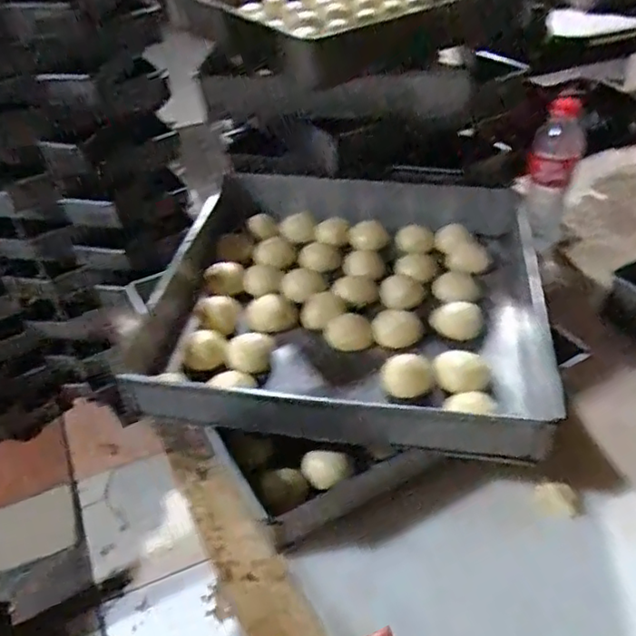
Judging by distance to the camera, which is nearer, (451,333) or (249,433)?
(249,433)

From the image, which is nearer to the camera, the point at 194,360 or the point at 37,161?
the point at 194,360

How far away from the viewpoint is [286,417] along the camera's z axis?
573 millimetres

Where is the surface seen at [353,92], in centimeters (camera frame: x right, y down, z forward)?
(5.3, -34.0, 91.6)

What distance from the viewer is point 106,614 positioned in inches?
57.20

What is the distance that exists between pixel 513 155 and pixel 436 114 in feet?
0.89

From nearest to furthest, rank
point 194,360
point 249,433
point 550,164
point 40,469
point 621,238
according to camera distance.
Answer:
point 249,433 → point 194,360 → point 550,164 → point 621,238 → point 40,469

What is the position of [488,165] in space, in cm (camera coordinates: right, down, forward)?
(32.3, -28.8, 114.8)

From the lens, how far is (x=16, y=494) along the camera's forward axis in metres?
1.82

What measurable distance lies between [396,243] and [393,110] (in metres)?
0.27

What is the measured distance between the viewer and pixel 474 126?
1.02 meters

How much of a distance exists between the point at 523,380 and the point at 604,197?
2.044 ft

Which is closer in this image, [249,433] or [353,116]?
[249,433]

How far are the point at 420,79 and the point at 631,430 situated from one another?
1.885 ft

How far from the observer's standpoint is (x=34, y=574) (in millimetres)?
1544

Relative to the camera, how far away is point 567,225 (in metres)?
1.03

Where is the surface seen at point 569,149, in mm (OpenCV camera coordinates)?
(364, -244, 881)

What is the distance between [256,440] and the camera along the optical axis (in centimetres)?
60.4

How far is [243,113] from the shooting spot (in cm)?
95.2

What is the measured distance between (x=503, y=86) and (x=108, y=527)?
1.47 m

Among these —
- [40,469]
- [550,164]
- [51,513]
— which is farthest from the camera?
[40,469]

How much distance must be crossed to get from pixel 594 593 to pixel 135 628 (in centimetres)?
120.7

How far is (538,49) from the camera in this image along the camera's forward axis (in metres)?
1.88
